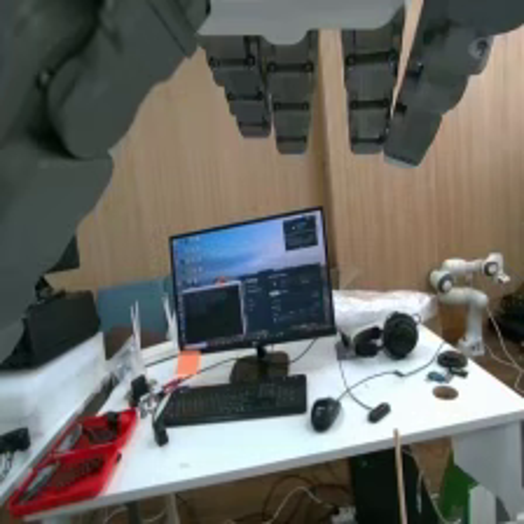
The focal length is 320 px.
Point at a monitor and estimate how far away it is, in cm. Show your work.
Location: (263, 281)
Opposite edges: (177, 304), (328, 287)
Apparent span = sqrt((328 - 177)^2 + (304 - 287)^2) = 152 px
Actual span ≈ 52.4 cm
Distance from the camera = focal length * actual span / apparent span = 320 * 52.4 / 152 = 110.3 cm
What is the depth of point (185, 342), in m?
1.124
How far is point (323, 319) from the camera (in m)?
1.057
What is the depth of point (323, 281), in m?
1.057
